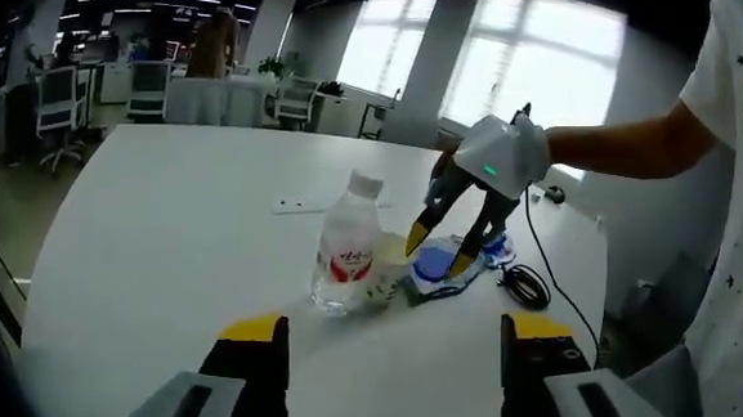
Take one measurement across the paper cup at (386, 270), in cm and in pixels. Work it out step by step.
Actual span ≈ 9.9 cm
Edges: (375, 306), (399, 235)
Span in pixels = √((399 - 375)² + (306 - 235)²) = 75 px
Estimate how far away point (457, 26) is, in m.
2.72
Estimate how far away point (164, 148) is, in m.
0.51
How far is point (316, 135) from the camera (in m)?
1.08
